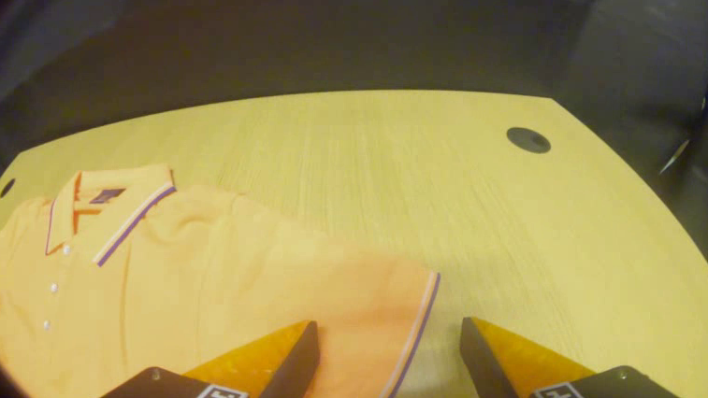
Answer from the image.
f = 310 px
**Tell me the distance between the camera and the point at 223,149.
1) 0.279 m
2) 0.130 m**
1

**Tell me the distance between the camera and the shirt at 201,295.
1) 0.076 m
2) 0.156 m**
2

**Tell me the distance between the camera and the point at 384,244.
1) 0.190 m
2) 0.107 m**
1

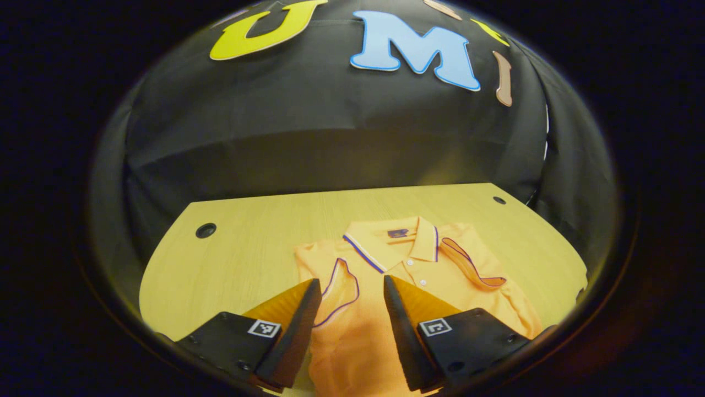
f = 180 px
**Tell me the distance between the camera and the table at 248,248.
1) 0.151 m
2) 0.256 m**
2

**Tell me the distance between the camera and the point at 326,103.
1) 0.515 m
2) 0.336 m**
2

**Tell me the distance between the camera and the orange shirt at 440,286.
1) 0.976 m
2) 0.449 m
3) 2.119 m
4) 0.207 m**
4

